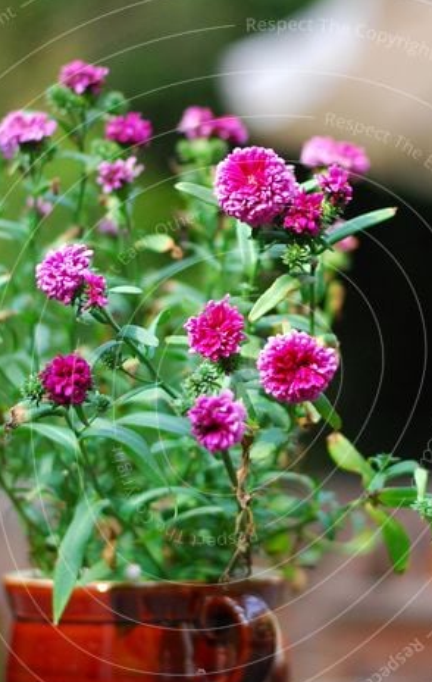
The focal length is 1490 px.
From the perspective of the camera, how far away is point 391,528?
93 centimetres

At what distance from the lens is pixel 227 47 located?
458 centimetres

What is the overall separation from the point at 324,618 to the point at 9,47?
2.36 metres

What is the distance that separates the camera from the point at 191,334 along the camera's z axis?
81 cm

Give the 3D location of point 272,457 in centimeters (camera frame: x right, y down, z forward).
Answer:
(4, 8, 99)

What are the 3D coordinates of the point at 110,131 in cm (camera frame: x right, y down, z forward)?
(-7, -14, 101)

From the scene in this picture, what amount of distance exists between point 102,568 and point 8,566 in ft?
5.15

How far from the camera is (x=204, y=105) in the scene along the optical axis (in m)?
4.47

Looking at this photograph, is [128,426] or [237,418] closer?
[237,418]

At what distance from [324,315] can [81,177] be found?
198 millimetres

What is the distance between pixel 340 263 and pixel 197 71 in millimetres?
3550

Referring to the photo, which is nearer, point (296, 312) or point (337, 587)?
point (296, 312)

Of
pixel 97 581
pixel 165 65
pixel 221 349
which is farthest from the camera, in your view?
pixel 165 65

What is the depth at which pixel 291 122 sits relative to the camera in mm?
3370

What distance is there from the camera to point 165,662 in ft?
3.07

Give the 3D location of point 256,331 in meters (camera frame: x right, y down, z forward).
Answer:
(0.03, -0.01, 1.11)

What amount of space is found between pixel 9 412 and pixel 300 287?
0.64 feet

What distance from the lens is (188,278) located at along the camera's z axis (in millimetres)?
2365

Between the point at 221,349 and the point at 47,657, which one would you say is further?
the point at 47,657

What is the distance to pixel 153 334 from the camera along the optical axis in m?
0.86

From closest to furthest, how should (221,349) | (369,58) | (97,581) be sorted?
1. (221,349)
2. (97,581)
3. (369,58)

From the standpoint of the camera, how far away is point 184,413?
897 millimetres

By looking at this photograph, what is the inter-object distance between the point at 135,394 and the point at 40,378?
2.8 inches
